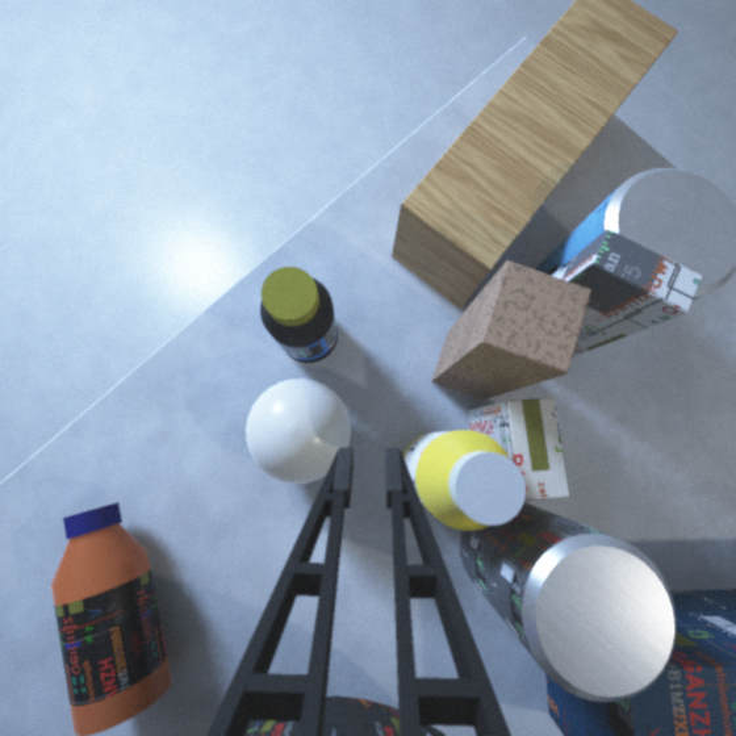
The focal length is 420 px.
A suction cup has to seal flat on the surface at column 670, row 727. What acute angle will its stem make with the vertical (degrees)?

0

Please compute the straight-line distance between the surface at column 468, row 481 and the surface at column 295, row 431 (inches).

4

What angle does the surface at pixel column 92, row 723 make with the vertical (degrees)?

82

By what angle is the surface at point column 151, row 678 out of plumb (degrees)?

23

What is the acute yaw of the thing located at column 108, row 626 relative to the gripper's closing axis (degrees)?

73

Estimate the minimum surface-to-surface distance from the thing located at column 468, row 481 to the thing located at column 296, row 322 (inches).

3

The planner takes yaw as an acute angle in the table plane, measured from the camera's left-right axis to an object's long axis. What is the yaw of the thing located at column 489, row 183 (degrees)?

52

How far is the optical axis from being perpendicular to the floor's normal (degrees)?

80

